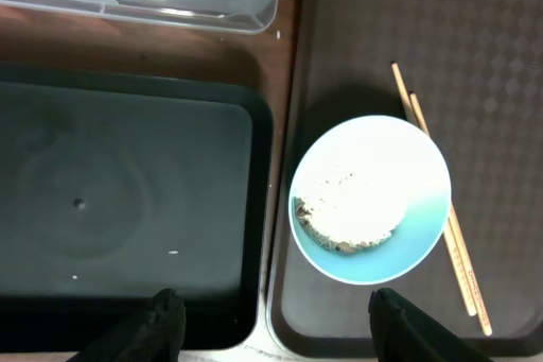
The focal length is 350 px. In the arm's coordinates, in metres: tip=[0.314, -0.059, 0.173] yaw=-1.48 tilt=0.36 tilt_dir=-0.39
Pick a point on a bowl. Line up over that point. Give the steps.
Bowl: at (381, 140)
Going straight down, the gripper lands at: (232, 196)
Offset right in the image ≈ 0.107 m
Offset up in the image ≈ 0.044 m
Image right, in the arm's axes = (cos(yaw), sin(yaw)) = (cos(-1.48), sin(-1.48)) = (0.091, -0.996)
Image up, in the arm's axes = (-sin(yaw), cos(yaw)) = (0.996, 0.091)
Move = offset right · image right + offset up · image up = 0.107 · (0.091, -0.996) + 0.044 · (0.996, 0.091) = (0.054, -0.103) m
Goal = tip + move = (0.314, -0.059) + (0.054, -0.103) = (0.368, -0.162) m
Distance to move = √(0.054² + (-0.103)²) = 0.116 m
Already lined up (within 0.02 m)? 0.116 ≥ 0.02, so no
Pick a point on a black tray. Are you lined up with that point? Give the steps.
Black tray: at (98, 173)
Going straight down, the gripper lands at: (232, 196)
Offset right in the image ≈ -0.099 m
Offset up in the image ≈ 0.018 m
Image right, in the arm's axes = (cos(yaw), sin(yaw)) = (cos(-1.48), sin(-1.48)) = (0.091, -0.996)
Image up, in the arm's axes = (-sin(yaw), cos(yaw)) = (0.996, 0.091)
Move = offset right · image right + offset up · image up = -0.099 · (0.091, -0.996) + 0.018 · (0.996, 0.091) = (0.009, 0.100) m
Goal = tip + move = (0.314, -0.059) + (0.009, 0.100) = (0.323, 0.041) m
Distance to move = √(0.009² + 0.100²) = 0.100 m
Lined up (within 0.02 m)? 0.100 ≥ 0.02, so no
